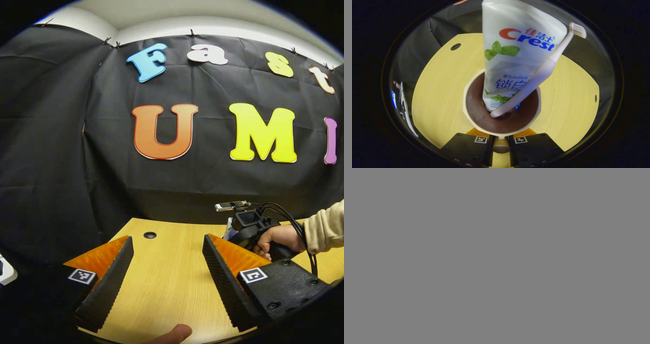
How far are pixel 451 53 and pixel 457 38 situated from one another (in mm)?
164

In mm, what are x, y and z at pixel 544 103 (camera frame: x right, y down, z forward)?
(114, 55, 171)

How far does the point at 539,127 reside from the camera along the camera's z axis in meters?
0.15

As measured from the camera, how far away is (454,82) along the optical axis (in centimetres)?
19.5

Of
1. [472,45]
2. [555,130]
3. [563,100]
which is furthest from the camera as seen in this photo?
[472,45]

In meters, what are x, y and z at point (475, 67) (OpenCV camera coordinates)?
(-0.078, -0.063, 0.209)

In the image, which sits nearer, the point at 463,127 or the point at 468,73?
the point at 463,127

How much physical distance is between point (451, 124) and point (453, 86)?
133 millimetres

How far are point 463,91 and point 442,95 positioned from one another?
0.09 meters

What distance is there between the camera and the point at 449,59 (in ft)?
0.74

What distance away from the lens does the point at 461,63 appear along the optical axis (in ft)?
0.71

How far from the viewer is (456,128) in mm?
147

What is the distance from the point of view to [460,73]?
20.3 cm

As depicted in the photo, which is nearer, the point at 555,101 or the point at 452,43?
the point at 555,101

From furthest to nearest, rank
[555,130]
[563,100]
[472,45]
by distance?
1. [472,45]
2. [563,100]
3. [555,130]

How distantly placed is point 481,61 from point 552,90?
0.24 m

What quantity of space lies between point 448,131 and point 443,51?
395mm

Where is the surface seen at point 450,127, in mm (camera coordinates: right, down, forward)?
(-151, 137, 147)

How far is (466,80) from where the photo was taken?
195 mm

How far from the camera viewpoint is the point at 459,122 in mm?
155

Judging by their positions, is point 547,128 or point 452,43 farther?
point 452,43

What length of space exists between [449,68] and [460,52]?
8.9cm

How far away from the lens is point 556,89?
0.604 feet
